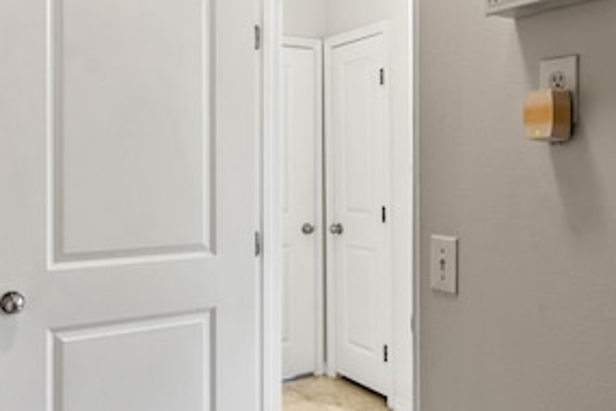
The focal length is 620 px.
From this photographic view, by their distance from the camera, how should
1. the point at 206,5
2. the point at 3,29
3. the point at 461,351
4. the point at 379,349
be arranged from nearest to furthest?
the point at 461,351, the point at 3,29, the point at 206,5, the point at 379,349

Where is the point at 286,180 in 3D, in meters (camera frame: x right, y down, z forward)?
(-0.13, -0.15, 3.64)

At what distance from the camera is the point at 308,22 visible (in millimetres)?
3705

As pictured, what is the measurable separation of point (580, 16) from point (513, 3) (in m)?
0.11

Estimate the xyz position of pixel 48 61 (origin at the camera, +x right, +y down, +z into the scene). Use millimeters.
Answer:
(-752, -419, 1770)

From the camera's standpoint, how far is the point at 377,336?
3486 mm

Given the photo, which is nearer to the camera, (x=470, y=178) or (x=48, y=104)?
(x=470, y=178)

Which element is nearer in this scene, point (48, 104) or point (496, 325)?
point (496, 325)

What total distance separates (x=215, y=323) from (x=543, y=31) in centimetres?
143

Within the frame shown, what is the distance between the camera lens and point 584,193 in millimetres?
1042

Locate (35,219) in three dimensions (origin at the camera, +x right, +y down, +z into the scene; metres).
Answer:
(-0.78, 0.04, 1.78)

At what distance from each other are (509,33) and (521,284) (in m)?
0.47

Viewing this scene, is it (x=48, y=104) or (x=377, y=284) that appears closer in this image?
(x=48, y=104)

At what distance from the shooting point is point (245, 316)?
217 cm

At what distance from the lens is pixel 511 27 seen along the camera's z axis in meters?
1.15

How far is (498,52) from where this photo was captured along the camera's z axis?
1.18 metres

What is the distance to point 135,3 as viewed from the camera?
1.89 m

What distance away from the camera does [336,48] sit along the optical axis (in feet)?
12.0

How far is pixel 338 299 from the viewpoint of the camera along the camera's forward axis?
3780 mm

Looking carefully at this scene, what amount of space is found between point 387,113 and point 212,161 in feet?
4.94

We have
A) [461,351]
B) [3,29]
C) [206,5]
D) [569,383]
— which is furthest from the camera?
[206,5]

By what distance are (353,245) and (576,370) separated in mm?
2565

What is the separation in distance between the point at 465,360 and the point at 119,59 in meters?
1.31
